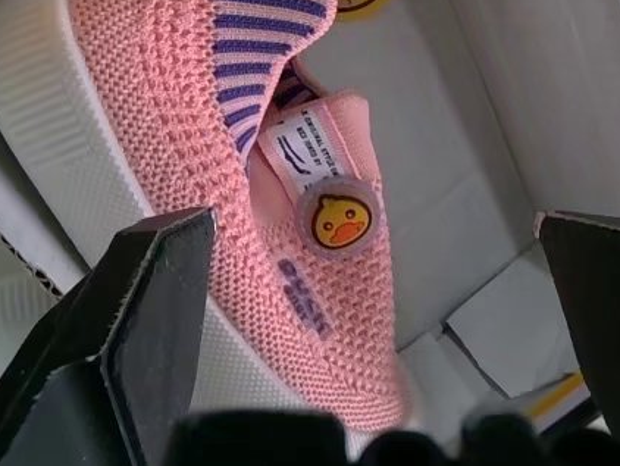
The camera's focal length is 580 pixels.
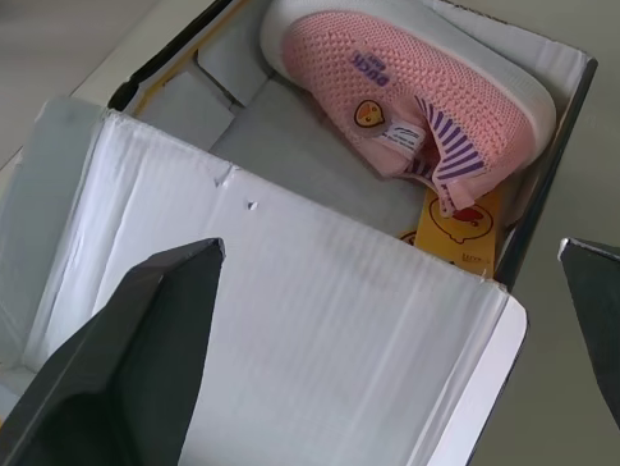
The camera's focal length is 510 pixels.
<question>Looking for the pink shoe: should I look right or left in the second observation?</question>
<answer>right</answer>
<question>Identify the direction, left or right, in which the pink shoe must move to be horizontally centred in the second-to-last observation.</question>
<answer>right</answer>
